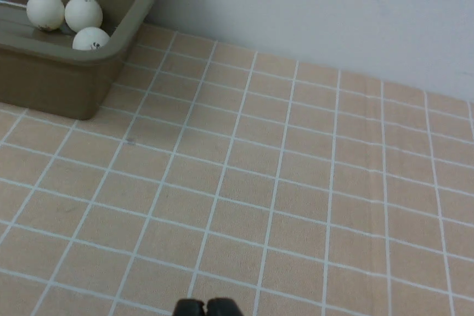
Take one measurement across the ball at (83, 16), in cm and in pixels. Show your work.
Real size ≈ 3.9 cm
Edges: (65, 16), (102, 16)
Size in pixels = 102 - 65 = 37 px
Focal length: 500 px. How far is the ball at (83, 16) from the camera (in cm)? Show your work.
Depth = focal length × real size / size in pixels = 500 × 3.9 / 37 = 52.7 cm
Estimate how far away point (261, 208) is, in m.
0.418
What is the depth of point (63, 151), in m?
0.436
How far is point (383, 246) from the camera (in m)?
0.405
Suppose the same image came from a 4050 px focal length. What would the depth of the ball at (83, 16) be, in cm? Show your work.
Depth = focal length × real size / size in pixels = 4050 × 3.9 / 37 = 426.9 cm
